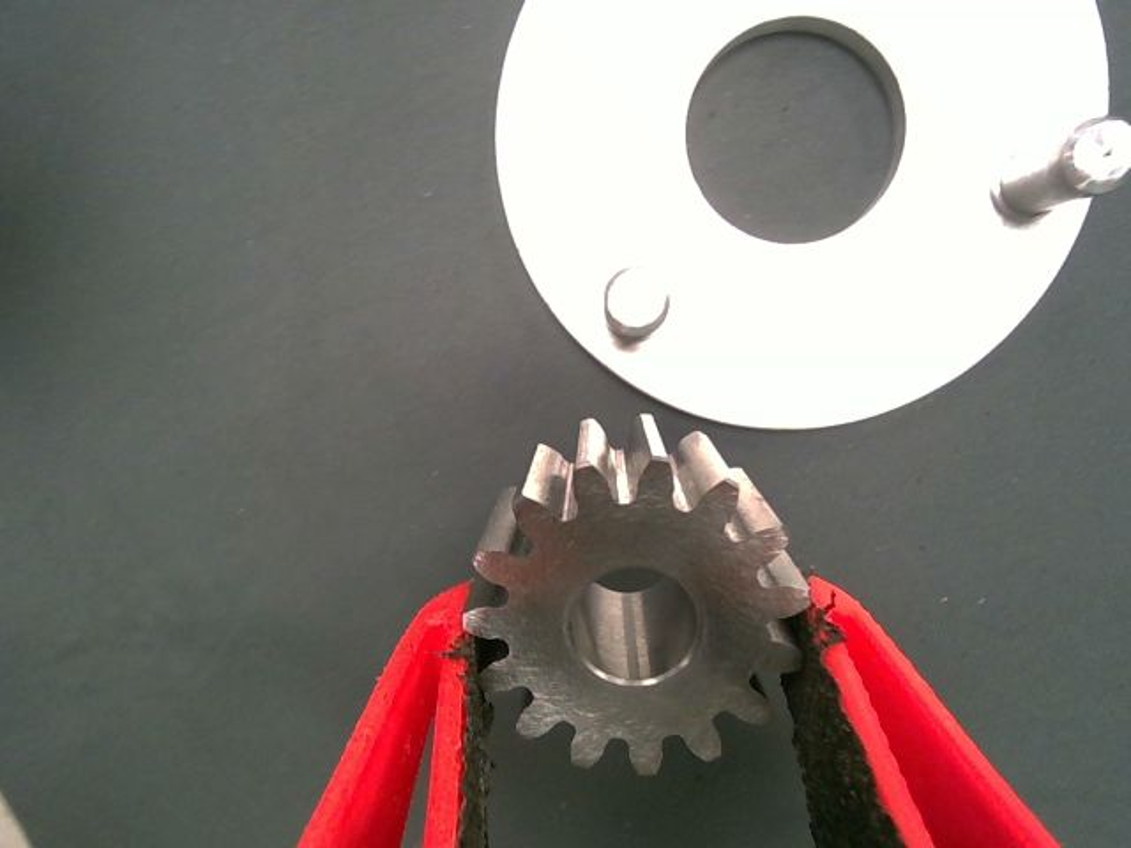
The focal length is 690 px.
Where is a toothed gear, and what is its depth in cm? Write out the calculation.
Position in the image: (638, 654)
Opposite edges: (512, 688), (762, 500)
Apparent size = sqrt((762 - 512)**2 + (688 - 500)**2) = 313 px
True size ~ 3.8 cm
Depth = focal length * true size / apparent size = 690 * 3.8 / 313 = 8.4 cm
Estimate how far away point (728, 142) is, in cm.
16.2
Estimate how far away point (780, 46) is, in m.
0.159
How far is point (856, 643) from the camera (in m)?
0.078
